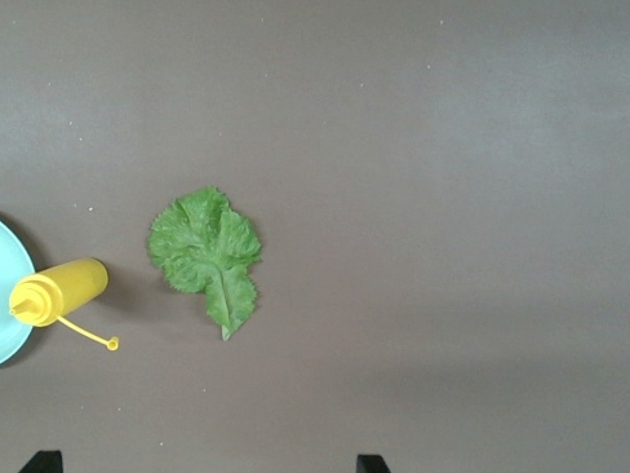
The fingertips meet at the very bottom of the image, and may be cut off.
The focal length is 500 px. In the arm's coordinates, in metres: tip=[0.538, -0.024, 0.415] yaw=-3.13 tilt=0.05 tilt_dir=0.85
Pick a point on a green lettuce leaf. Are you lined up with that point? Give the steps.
Green lettuce leaf: pixel (202, 243)
Where the gripper would land: (245, 281)
Error right in the image ≈ -0.047 m
Error up in the image ≈ 0.044 m
Image right, in the arm's axes = (cos(yaw), sin(yaw)) = (cos(-3.13), sin(-3.13)) = (-1.000, -0.012)
Image up, in the arm's axes = (-sin(yaw), cos(yaw)) = (0.012, -1.000)
Move = error right * image right + error up * image up = -0.047 * (-1.000, -0.012) + 0.044 * (0.012, -1.000) = (0.048, -0.043) m
New position = tip + move = (0.538, -0.024) + (0.048, -0.043) = (0.586, -0.067) m
Length of the move = sqrt(0.048^2 + (-0.043)^2) = 0.064 m
Lined up (within 0.02 m)? 0.064 >= 0.02, so no
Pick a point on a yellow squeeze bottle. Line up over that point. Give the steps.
Yellow squeeze bottle: pixel (56, 291)
Where the gripper would land: (245, 281)
Error right in the image ≈ -0.163 m
Error up in the image ≈ 0.012 m
Image right, in the arm's axes = (cos(yaw), sin(yaw)) = (cos(-3.13), sin(-3.13)) = (-1.000, -0.012)
Image up, in the arm's axes = (-sin(yaw), cos(yaw)) = (0.012, -1.000)
Move = error right * image right + error up * image up = -0.163 * (-1.000, -0.012) + 0.012 * (0.012, -1.000) = (0.163, -0.010) m
New position = tip + move = (0.538, -0.024) + (0.163, -0.010) = (0.701, -0.034) m
Length of the move = sqrt(0.163^2 + (-0.010)^2) = 0.163 m
Lined up before the move (within 0.02 m)? 0.163 >= 0.02, so no
